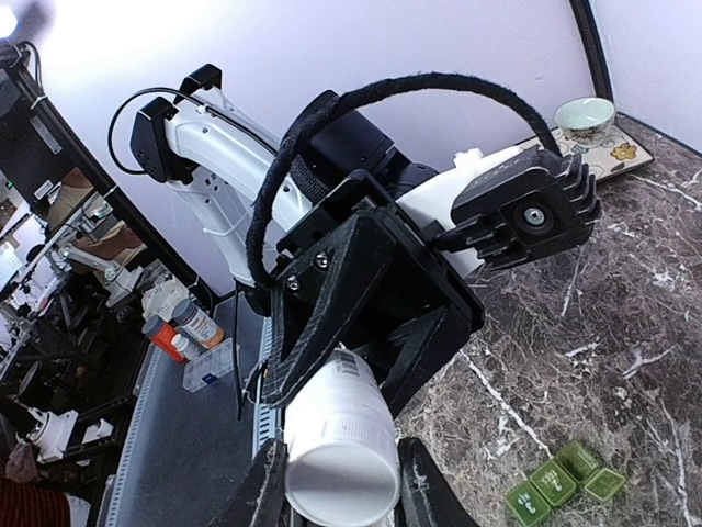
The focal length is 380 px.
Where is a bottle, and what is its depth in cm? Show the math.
Pixel: (189, 315)
Edges: (176, 304), (217, 343)
Apparent span = sqrt((217 - 176)^2 + (343 - 304)^2) = 57 px
Physical span ≈ 11.1 cm
Depth = focal length * physical span / apparent span = 380 * 11.1 / 57 = 74.0 cm
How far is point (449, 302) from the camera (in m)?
0.17
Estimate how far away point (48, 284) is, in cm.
286.5
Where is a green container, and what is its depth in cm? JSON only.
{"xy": [552, 480], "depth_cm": 25.6}
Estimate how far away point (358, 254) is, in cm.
14.4
